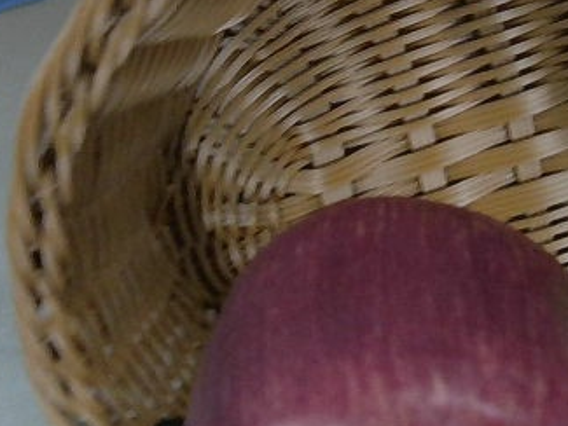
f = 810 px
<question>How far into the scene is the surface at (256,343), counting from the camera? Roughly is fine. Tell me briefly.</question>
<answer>About 0.14 meters from the camera.</answer>
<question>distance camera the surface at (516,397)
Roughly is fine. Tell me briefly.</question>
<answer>That's 0.12 meters.</answer>
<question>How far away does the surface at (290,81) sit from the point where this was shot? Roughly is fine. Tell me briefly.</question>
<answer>Maybe 0.27 meters.</answer>
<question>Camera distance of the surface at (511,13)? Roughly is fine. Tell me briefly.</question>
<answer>It's roughly 0.26 meters from the lens.</answer>
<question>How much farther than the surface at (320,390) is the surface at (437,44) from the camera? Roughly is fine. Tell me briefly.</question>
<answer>Around 0.14 meters deeper.</answer>
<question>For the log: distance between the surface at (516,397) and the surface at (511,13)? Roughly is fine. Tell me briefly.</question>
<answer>Around 0.17 meters, point to point.</answer>
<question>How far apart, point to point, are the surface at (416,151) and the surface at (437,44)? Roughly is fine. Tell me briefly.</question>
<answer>Estimated: 0.04 meters.</answer>
